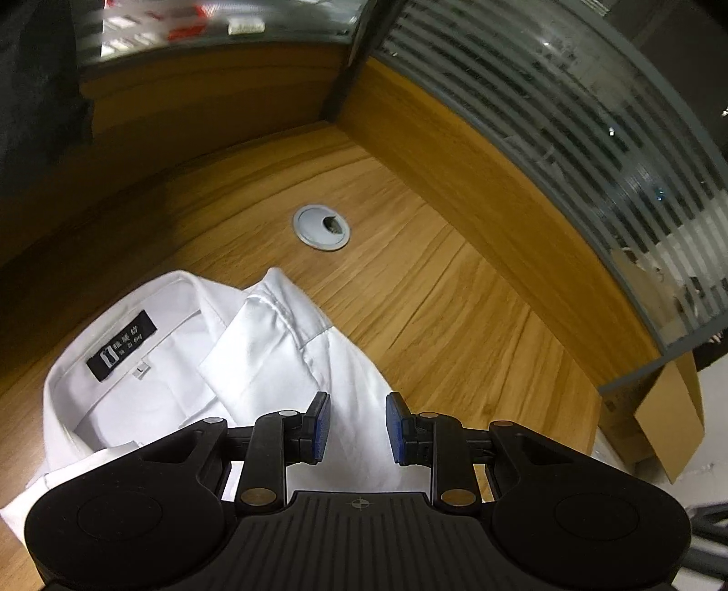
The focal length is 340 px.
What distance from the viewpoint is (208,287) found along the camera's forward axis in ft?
0.719

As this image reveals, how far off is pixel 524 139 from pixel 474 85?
0.089m

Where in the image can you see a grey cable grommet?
(322, 226)

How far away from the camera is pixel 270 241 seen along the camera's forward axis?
315 millimetres

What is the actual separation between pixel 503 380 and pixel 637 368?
0.243m

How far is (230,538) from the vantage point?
47mm

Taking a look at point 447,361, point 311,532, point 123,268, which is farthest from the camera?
point 447,361

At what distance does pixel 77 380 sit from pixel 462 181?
455 millimetres

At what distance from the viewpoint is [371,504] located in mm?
61

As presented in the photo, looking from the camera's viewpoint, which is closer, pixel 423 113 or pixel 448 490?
pixel 448 490

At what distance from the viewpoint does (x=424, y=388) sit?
0.298 m

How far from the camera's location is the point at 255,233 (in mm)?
314

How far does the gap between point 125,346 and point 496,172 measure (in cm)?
42.5

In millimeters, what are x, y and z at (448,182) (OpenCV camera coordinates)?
(115, -177, 420)

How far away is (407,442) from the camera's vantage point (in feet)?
0.327

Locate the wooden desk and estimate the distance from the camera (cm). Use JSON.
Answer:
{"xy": [455, 318], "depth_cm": 35.7}

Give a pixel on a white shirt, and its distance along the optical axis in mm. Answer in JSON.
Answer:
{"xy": [182, 378], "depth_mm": 202}

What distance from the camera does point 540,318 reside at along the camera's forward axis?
1.413 ft

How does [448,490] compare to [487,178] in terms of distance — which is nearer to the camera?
[448,490]

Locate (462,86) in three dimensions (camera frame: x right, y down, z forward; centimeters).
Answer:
(12.3, -27.9, 33.4)

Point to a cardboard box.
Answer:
[669, 418]
